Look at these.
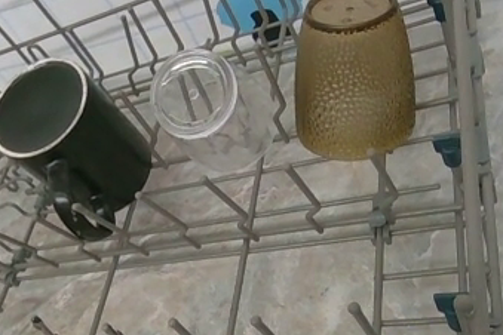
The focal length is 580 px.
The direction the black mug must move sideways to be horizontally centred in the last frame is right.
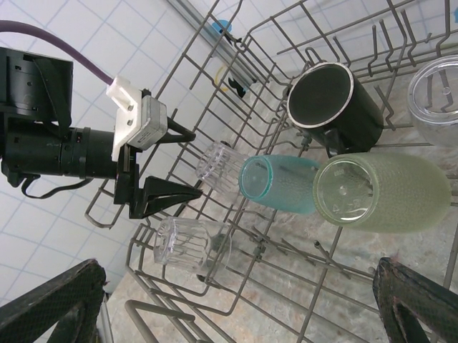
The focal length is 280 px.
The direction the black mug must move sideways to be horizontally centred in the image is left.
